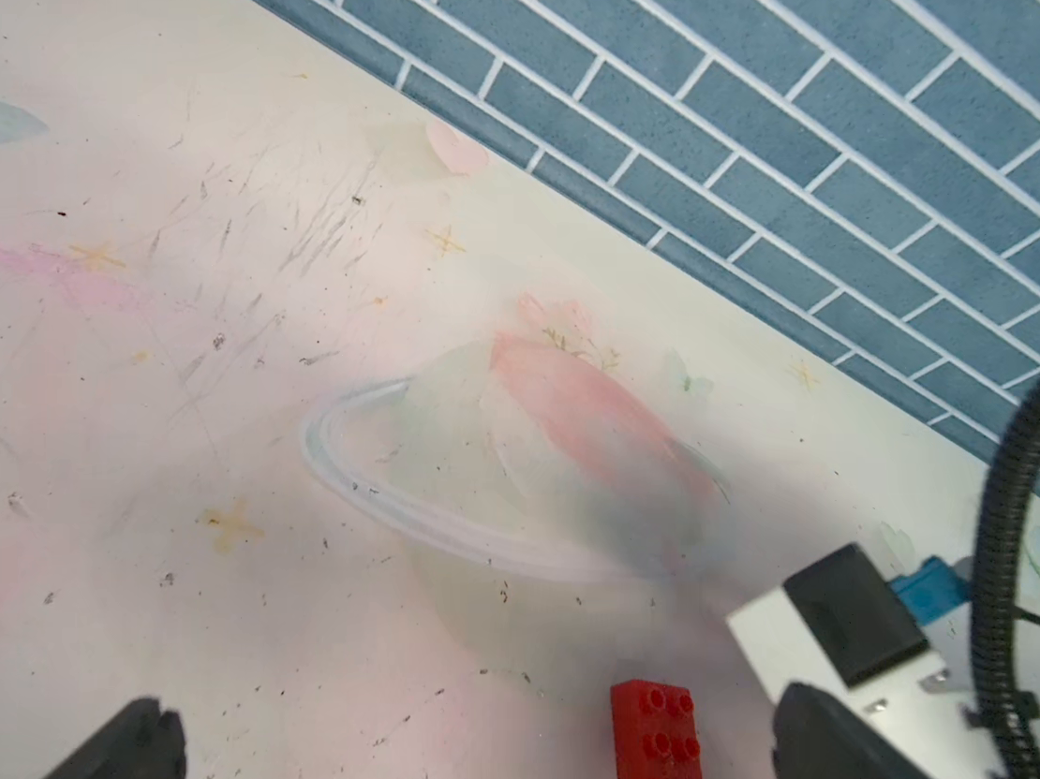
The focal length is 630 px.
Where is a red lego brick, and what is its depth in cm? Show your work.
Pixel: (656, 710)
Endpoints: (618, 775), (700, 769)
Size in the image = sqrt((700 - 618)**2 + (775 - 769)**2) = 82 px
Physical size ~ 3.5 cm
Depth = focal length * physical size / size in the image = 630 * 3.5 / 82 = 26.9 cm
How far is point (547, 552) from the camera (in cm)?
31.7
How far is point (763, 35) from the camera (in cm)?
41.4
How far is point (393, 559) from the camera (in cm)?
28.0
